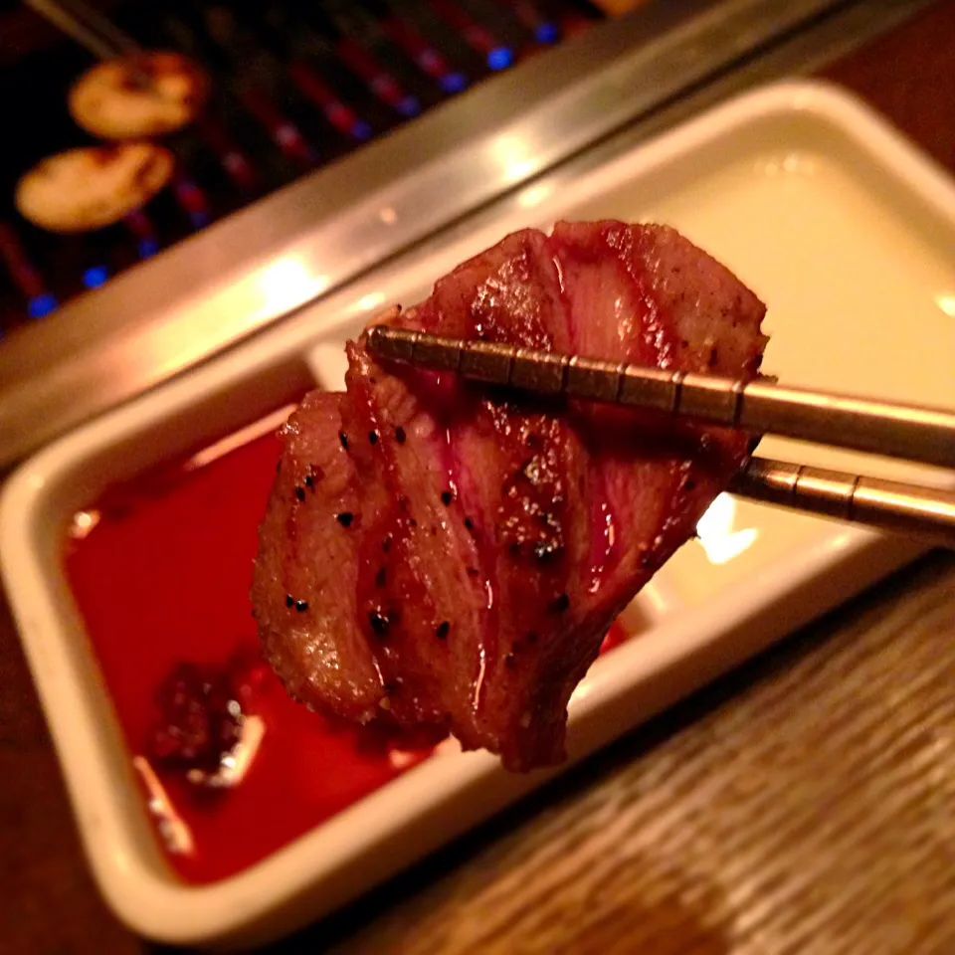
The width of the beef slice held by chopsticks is 4 cm.
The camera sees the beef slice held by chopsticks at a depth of 16 cm.
